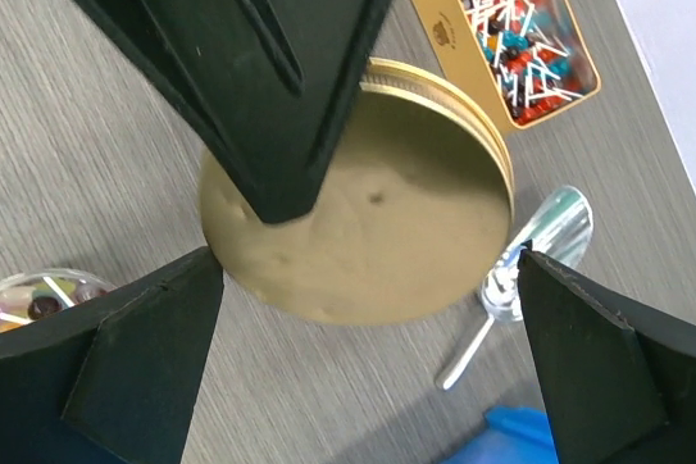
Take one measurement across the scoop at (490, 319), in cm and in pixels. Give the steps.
Actual size ≈ 17.9 cm
Edges: (437, 386), (586, 200)
Size in pixels = √((586 - 437)² + (386 - 200)²) = 238 px
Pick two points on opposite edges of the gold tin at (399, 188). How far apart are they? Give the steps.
Actual size ≈ 8.2 cm
Edges: (238, 281), (497, 132)
Size in pixels = √((497 - 238)² + (281 - 132)²) = 299 px
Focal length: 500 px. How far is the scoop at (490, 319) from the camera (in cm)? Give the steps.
Depth = focal length · actual size / size in pixels = 500 · 17.9 / 238 = 37.6 cm
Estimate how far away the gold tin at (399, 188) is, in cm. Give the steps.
Depth = focal length · actual size / size in pixels = 500 · 8.2 / 299 = 13.7 cm
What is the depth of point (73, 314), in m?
0.092
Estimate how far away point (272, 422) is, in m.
0.320
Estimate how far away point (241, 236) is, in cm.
13.2
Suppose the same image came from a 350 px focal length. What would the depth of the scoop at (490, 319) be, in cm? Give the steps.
Depth = focal length · actual size / size in pixels = 350 · 17.9 / 238 = 26.3 cm
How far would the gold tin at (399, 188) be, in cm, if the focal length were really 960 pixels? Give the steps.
Depth = focal length · actual size / size in pixels = 960 · 8.2 / 299 = 26.3 cm
